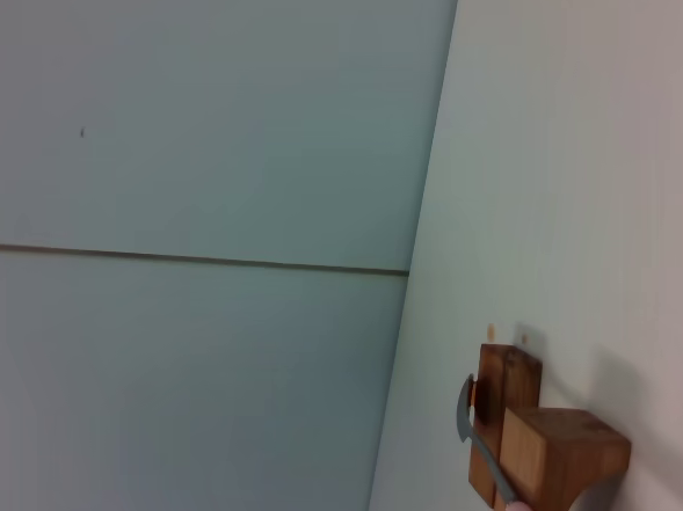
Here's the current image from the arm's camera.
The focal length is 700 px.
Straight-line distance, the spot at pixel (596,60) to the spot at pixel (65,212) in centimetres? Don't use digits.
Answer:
thirty-three centimetres
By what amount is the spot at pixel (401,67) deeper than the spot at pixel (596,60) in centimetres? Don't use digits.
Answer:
twenty centimetres
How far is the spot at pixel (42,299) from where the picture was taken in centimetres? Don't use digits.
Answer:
forty-seven centimetres
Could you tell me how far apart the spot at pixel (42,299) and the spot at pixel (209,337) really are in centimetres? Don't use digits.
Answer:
eleven centimetres
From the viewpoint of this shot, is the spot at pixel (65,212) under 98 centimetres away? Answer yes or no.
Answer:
yes
